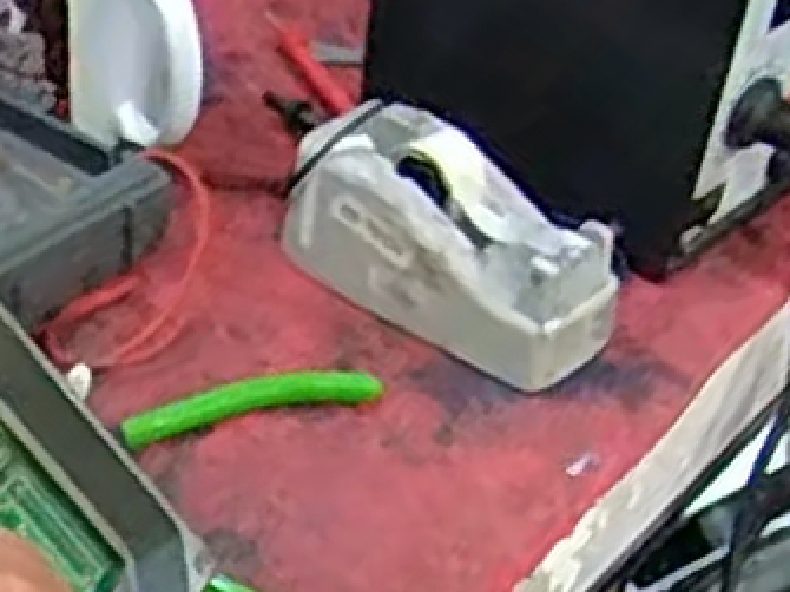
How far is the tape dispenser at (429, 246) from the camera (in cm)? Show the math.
Edge pixels: (296, 154), (612, 334)
True size ≈ 12.7 cm
Size in the image = √((612 − 296)² + (334 − 154)²) = 364 px
Focal length ≈ 1630 px
Distance = focal length × true size ÷ size in the image = 1630 × 12.7 ÷ 364 = 56.9 cm
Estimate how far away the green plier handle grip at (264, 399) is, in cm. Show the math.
Edge pixels: (116, 431), (375, 377)
True size ≈ 8.5 cm
Size in the image = √((375 − 116)² + (431 − 377)²) = 265 px
Distance = focal length × true size ÷ size in the image = 1630 × 8.5 ÷ 265 = 52.3 cm
